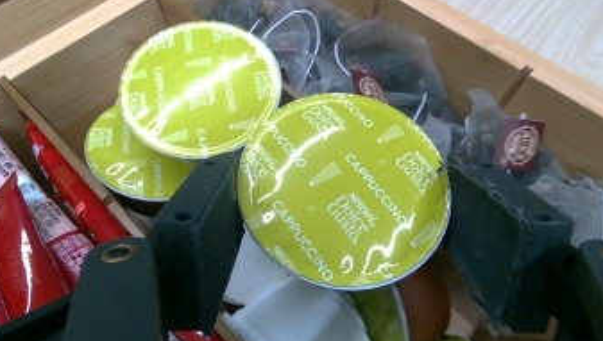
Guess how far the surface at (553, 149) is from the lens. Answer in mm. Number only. 154
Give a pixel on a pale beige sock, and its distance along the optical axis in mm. Not in the image
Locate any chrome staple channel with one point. Chrome staple channel not visible
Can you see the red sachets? Yes
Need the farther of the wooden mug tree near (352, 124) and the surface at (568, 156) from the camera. Not in view
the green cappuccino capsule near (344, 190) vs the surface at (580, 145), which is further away surface at (580, 145)
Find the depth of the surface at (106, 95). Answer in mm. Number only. 178
